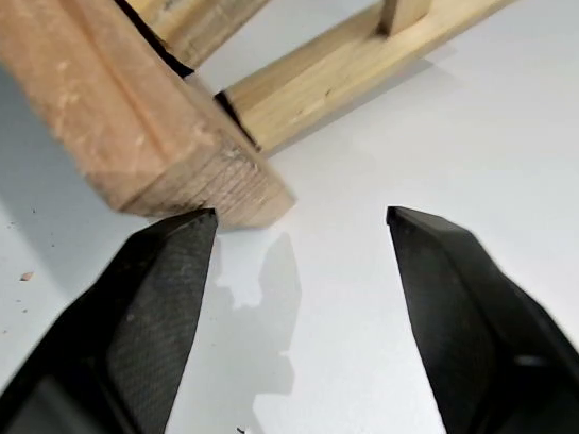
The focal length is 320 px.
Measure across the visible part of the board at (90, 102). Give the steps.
True size ≈ 3.3 cm
Opposite edges: (53, 133), (155, 50)
Size in the image = √((155 - 53)² + (133 - 50)²) = 132 px
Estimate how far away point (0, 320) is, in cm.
15.0
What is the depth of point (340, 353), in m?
0.146
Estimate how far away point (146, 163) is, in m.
0.080
